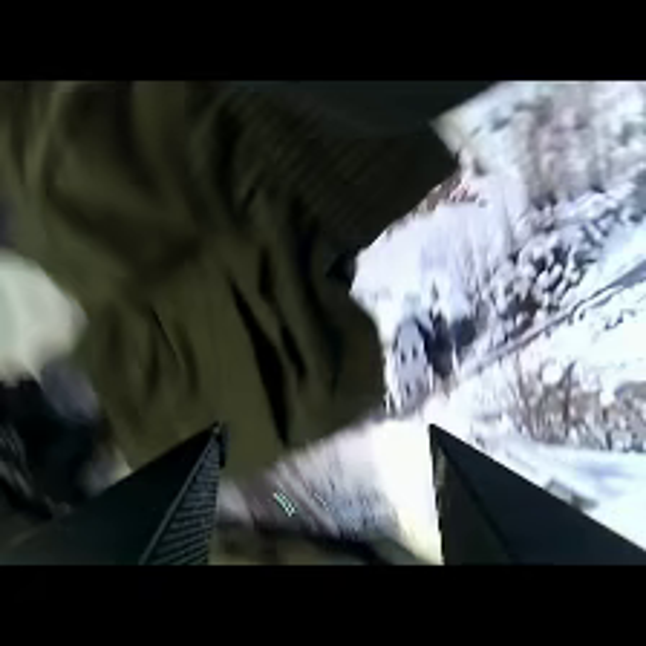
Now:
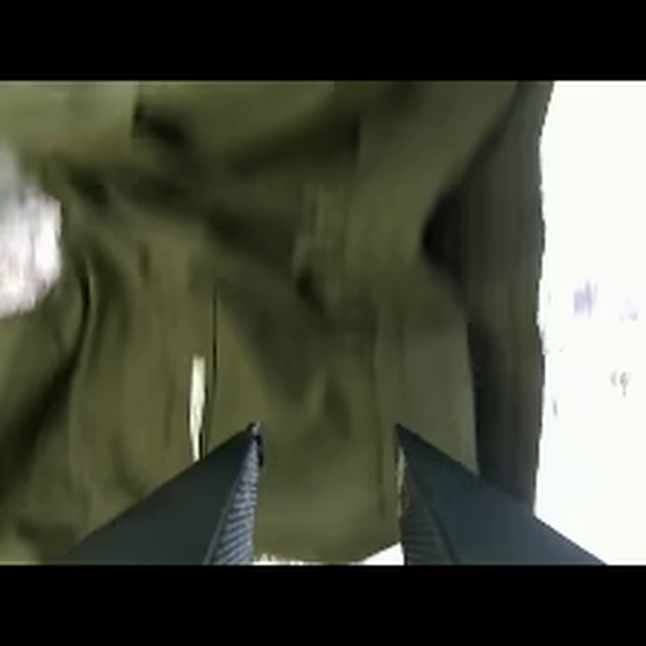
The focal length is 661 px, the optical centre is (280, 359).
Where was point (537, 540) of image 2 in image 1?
on the gripper
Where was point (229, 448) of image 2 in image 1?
on the gripper
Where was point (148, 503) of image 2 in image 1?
on the gripper
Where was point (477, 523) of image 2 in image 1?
on the gripper
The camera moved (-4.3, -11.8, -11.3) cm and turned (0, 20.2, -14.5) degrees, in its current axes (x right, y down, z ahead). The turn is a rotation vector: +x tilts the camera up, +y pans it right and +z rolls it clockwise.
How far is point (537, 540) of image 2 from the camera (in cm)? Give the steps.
Same point in image 1: it moves with the camera, so can't triangulate
Depth by eye: about 11.0 cm
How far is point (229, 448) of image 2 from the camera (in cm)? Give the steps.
Same point in image 1: it moves with the camera, so can't triangulate
Depth by eye: about 15.4 cm
